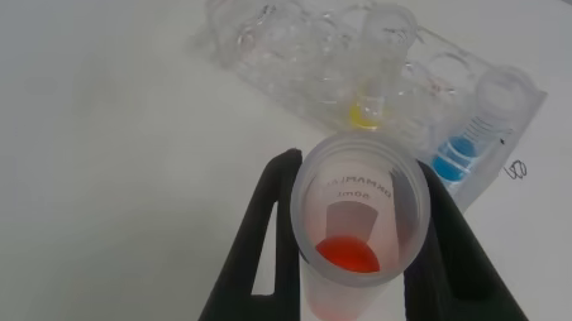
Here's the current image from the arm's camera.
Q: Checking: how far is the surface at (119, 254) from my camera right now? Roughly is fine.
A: About 31 centimetres
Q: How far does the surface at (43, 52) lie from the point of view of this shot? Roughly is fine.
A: About 40 centimetres
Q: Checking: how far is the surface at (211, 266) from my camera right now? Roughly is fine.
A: About 30 centimetres
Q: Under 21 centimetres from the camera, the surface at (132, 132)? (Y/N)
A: N
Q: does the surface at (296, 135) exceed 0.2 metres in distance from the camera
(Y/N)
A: Y
